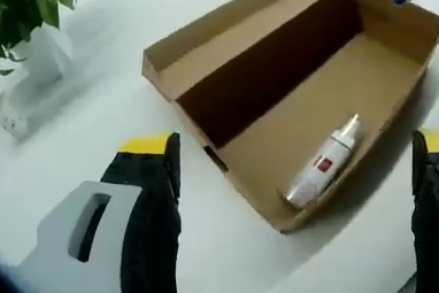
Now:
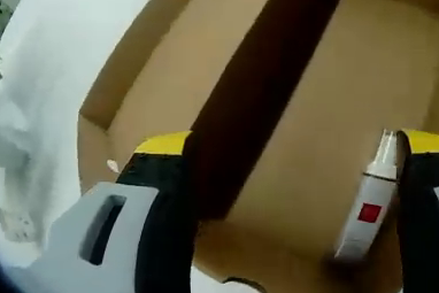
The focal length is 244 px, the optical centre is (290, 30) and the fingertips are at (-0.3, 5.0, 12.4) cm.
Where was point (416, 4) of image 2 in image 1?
[398, 50]
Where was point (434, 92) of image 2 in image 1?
[396, 106]
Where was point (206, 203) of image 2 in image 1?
[208, 134]
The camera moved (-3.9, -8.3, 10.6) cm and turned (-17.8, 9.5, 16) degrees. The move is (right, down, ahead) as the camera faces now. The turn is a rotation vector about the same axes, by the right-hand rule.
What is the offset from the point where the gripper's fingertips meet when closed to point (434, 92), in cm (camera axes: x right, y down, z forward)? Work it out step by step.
Match in image 1: (396, 106)
Lens distortion: significant, but it mostly cancels in the depth
Corrected for the turn = (396, 106) rotated by (17.8, -9.5, -16) degrees = (354, 3)
Disparity in y = 3 - 92 = -89 px
Pixels from centre = 3 - 30 = -27 px
Depth = (focal length · move down - pixels from centre · move ahead) / disparity = (244 · (-8.3) - (-27) · 10.6) / (-89) = (-2025.2 - (-286.2)) / (-89) = -1739 / (-89) = 19.5 cm
Right of the camera ≈ 13.6 cm
Down from the camera ≈ 5.9 cm
Offset = (right, down, depth) - fingertips = (13.6, 5.9, 19.5) - (-0.3, 5.0, 12.4) = (13.9, 0.9, 7.1) cm
If I closed now, would that point be between the fingertips? no
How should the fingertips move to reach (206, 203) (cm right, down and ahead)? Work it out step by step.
Match in image 1: (208, 134)
Lens distortion: too large to triangulate
Depth ≈ 15.7 cm
Right of the camera ≈ -7.1 cm
Down from the camera ≈ 14.6 cm
Offset = (right, down, depth) - fingertips = (-7.1, 14.6, 15.7) - (-0.3, 5.0, 12.4) = (-6.8, 9.6, 3.3) cm
If I closed now, would that point be between the fingertips? no
